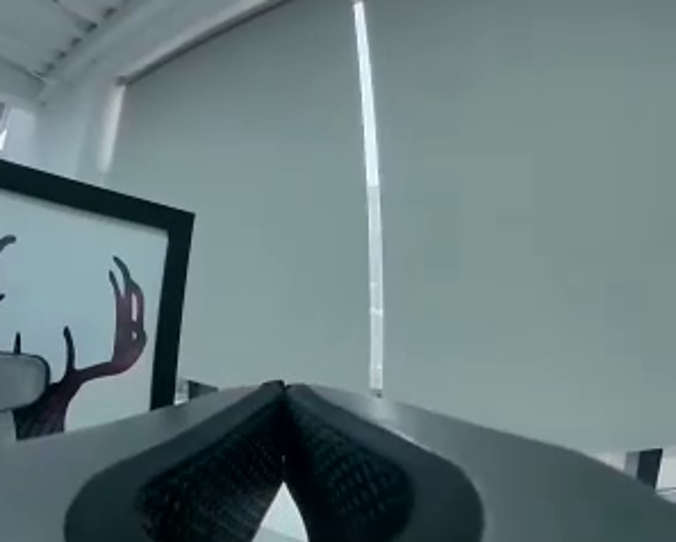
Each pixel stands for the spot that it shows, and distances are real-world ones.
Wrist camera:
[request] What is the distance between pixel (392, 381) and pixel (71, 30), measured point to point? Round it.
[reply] around 3.10 m
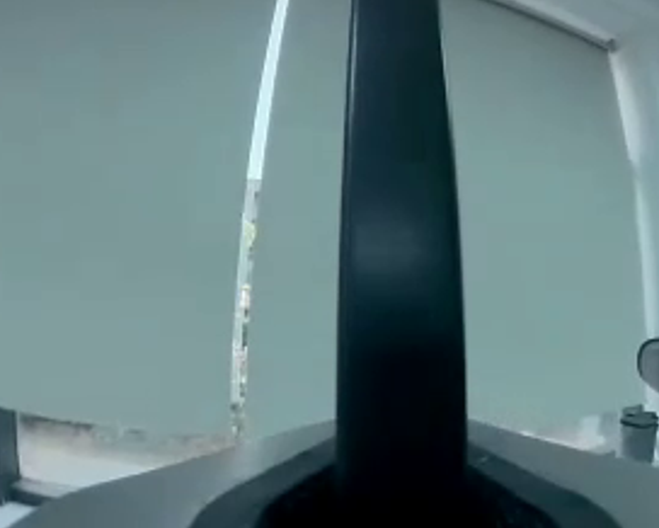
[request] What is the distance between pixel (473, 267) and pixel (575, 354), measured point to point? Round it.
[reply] around 0.65 m
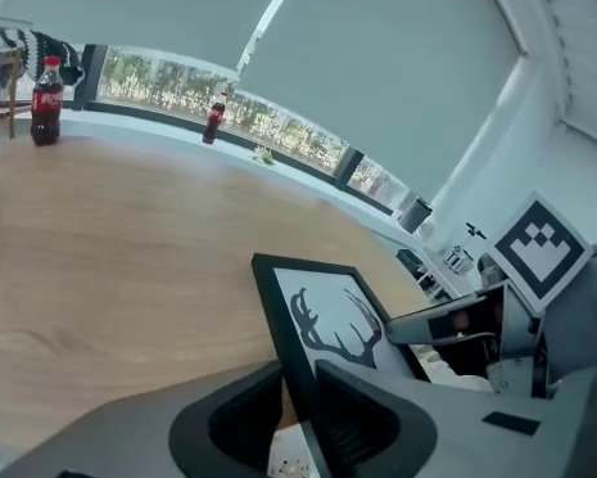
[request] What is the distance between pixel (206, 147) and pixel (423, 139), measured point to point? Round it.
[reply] around 1.47 m
